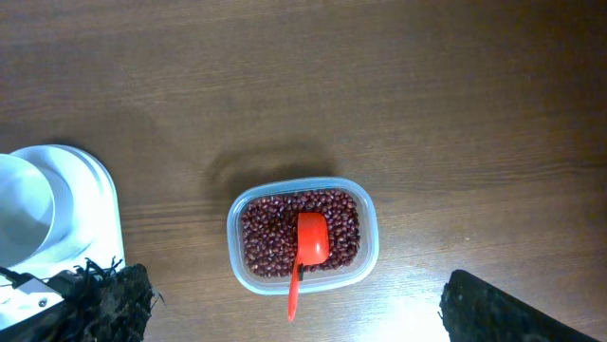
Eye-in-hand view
<question>how far away is the surface at (271,328) from the camera in this shot
Use inches.</question>
<answer>about 15.5 in</answer>
<question>Compute the norm of the vector from the surface at (138,202) to the surface at (50,42). Use inches.</question>
<answer>about 10.0 in</answer>
<question>From where this photo was taken, how far away is the surface at (50,42)? Use inches.</question>
<answer>about 16.5 in</answer>
<question>Estimate the camera's range to the surface at (231,74). Use inches.</question>
<answer>about 16.5 in</answer>
<question>Where along the depth axis is the surface at (348,179), counting from the camera? Use inches.</question>
<answer>about 16.1 in</answer>
<question>More than 9.2 in between the camera and the surface at (146,251)? Answer yes or no.</question>
<answer>yes</answer>
<question>Roughly how far is the surface at (584,73) from the surface at (271,328) in the actual scene? Use inches.</question>
<answer>about 21.7 in</answer>
<question>Tell me how far into the scene the surface at (584,73) sits, measured from the camera. Use inches.</question>
<answer>about 16.8 in</answer>
